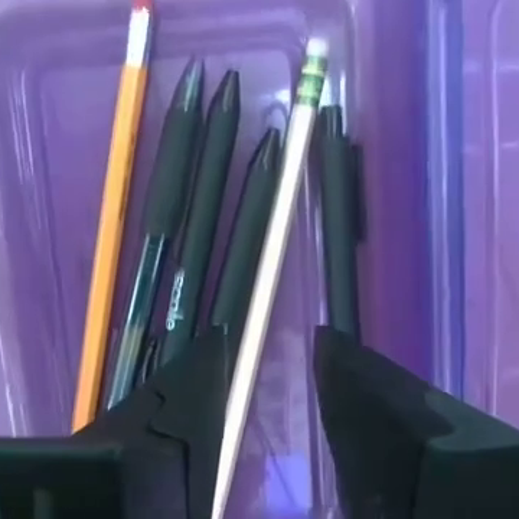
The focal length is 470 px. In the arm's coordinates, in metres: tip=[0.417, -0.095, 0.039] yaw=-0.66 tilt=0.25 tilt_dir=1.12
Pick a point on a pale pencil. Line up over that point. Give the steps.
Pale pencil: pixel (270, 274)
Spot straight below the gripper: (264, 308)
Gap right in the image ≈ 0.001 m
Gap up in the image ≈ 0.011 m
Image right, in the arm's axes = (cos(yaw), sin(yaw)) = (cos(-0.66), sin(-0.66)) = (0.790, -0.613)
Image up, in the arm's axes = (-sin(yaw), cos(yaw)) = (0.613, 0.790)
Move = gap right × image right + gap up × image up = 0.001 × (0.790, -0.613) + 0.011 × (0.613, 0.790) = (0.008, 0.008) m
New position = tip + move = (0.417, -0.095) + (0.008, 0.008) = (0.425, -0.087) m
Length of the move = √(0.008² + 0.008²) = 0.011 m
Lined up before moving (within 0.02 m)? 0.011 < 0.02, so yes
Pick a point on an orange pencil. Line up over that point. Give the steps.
Orange pencil: pixel (111, 216)
Spot straight below the gripper: (264, 308)
Gap right in the image ≈ -0.048 m
Gap up in the image ≈ 0.029 m
Image right, in the arm's axes = (cos(yaw), sin(yaw)) = (cos(-0.66), sin(-0.66)) = (0.790, -0.613)
Image up, in the arm's axes = (-sin(yaw), cos(yaw)) = (0.613, 0.790)
Move = gap right × image right + gap up × image up = -0.048 × (0.790, -0.613) + 0.029 × (0.613, 0.790) = (-0.020, 0.052) m
New position = tip + move = (0.417, -0.095) + (-0.020, 0.052) = (0.397, -0.043) m
Length of the move = √((-0.020)² + 0.052²) = 0.056 m
Lined up before moving (within 0.02 m)? 0.056 ≥ 0.02, so no
